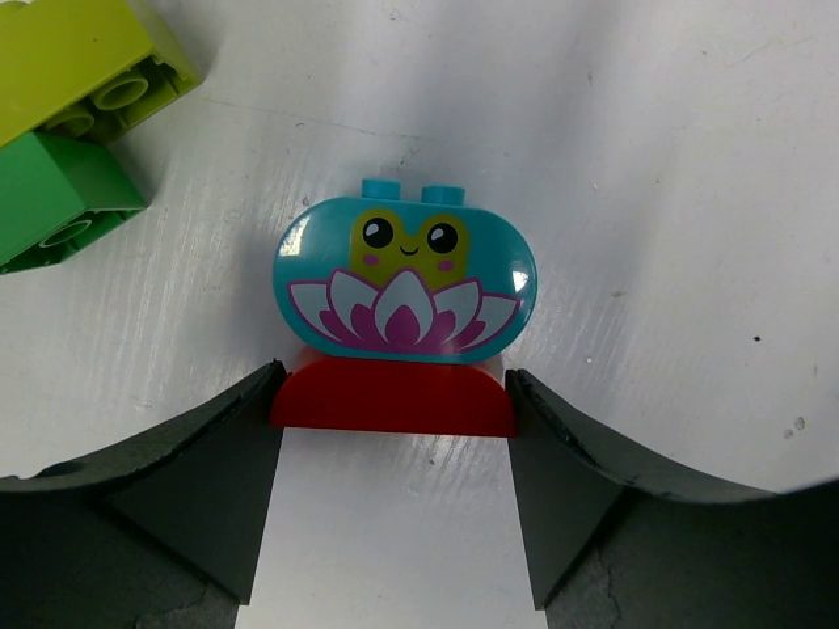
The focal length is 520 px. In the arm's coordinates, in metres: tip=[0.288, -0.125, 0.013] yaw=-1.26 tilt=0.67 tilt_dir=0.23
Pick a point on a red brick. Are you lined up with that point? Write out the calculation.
Red brick: pixel (391, 400)
Where the gripper would land if lowered straight down: (397, 378)
Error right in the image ≈ -0.002 m
Error up in the image ≈ 0.002 m
Image right, in the arm's axes = (cos(yaw), sin(yaw)) = (cos(-1.26), sin(-1.26)) = (0.306, -0.952)
Image up, in the arm's axes = (-sin(yaw), cos(yaw)) = (0.952, 0.306)
Move = error right × image right + error up × image up = -0.002 × (0.306, -0.952) + 0.002 × (0.952, 0.306) = (0.001, 0.003) m
Goal = tip + move = (0.288, -0.125) + (0.001, 0.003) = (0.289, -0.122) m
Distance to move = √(0.001² + 0.003²) = 0.003 m
Lined up (within 0.02 m)? 0.003 < 0.02, so yes
